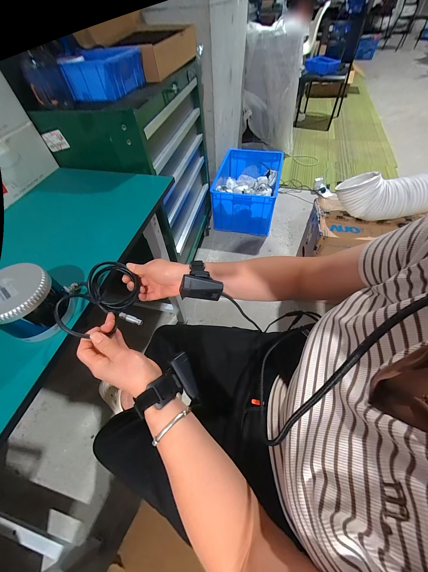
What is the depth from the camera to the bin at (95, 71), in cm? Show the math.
Edges: (64, 78), (143, 66)
Real span across the view ≈ 24.0 cm
Span in pixels = sqrt((143 - 64)^2 + (78 - 66)^2) = 80 px
Focal length ≈ 220 px
Depth = focal length * real span / span in pixels = 220 * 24.0 / 80 = 66.0 cm
